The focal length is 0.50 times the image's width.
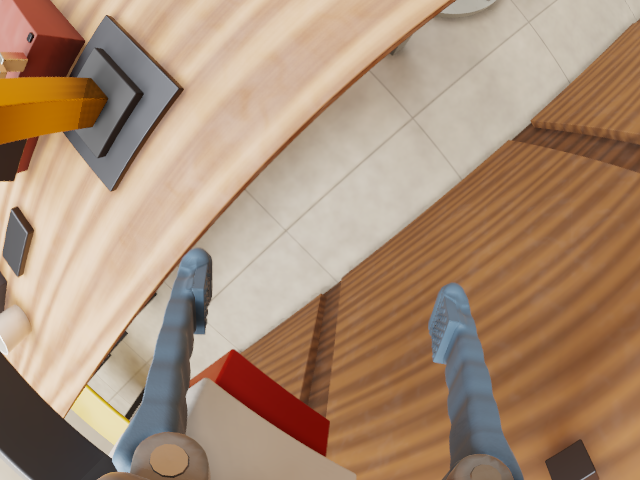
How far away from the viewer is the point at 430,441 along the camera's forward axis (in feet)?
1.192

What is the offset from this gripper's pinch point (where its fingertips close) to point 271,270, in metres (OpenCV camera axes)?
(-0.192, 0.090, 1.058)

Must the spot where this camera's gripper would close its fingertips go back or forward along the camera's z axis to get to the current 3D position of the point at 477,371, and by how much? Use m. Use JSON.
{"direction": "back", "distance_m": 0.071}

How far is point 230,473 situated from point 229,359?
0.224 ft

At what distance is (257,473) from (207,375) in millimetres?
70

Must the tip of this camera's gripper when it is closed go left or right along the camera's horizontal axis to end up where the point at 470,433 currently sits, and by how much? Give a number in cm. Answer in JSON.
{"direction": "right", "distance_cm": 4.3}

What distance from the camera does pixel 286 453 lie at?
121mm

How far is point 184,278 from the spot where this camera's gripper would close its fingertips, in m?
0.076

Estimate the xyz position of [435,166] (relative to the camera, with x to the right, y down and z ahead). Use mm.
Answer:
(392, -250, 1020)

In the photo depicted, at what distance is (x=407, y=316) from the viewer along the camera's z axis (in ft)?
2.144

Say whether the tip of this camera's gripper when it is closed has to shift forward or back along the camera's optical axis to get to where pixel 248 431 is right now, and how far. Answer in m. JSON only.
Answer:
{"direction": "back", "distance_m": 0.058}

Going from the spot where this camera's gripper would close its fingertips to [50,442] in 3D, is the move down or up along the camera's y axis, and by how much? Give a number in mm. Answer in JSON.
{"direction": "down", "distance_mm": 52}

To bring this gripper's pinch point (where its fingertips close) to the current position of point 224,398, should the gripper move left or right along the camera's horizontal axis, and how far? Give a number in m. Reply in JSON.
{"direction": "left", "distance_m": 0.043}

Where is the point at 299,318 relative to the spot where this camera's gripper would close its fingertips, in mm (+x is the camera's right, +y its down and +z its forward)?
(-77, 256, 961)

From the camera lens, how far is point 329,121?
39.63 inches

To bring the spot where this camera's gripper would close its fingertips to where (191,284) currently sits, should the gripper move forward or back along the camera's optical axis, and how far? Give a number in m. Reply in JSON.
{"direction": "back", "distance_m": 0.041}

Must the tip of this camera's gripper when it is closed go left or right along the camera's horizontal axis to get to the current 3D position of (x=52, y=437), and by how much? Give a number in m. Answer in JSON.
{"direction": "left", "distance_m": 0.111}

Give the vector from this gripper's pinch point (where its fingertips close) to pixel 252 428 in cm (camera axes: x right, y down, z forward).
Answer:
(-3.2, 5.2, -5.6)

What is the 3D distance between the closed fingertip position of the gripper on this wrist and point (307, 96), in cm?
18.7

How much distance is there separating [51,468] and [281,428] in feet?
0.380
